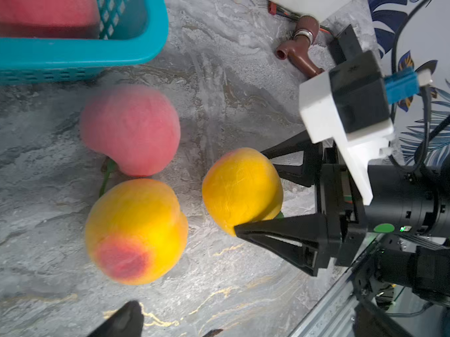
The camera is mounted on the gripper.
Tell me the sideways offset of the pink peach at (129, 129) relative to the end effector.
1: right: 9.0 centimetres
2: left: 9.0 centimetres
2
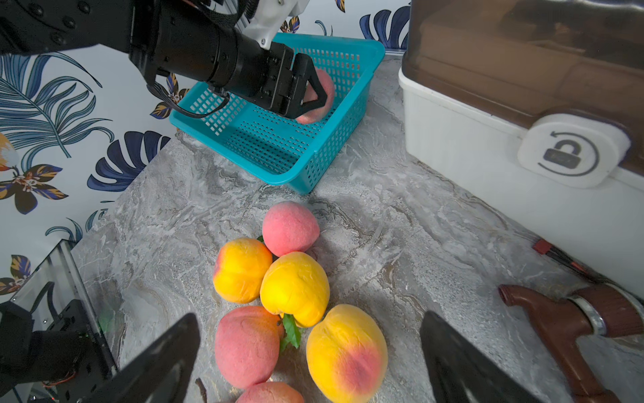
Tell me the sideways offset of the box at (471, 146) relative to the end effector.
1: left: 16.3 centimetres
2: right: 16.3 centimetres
2
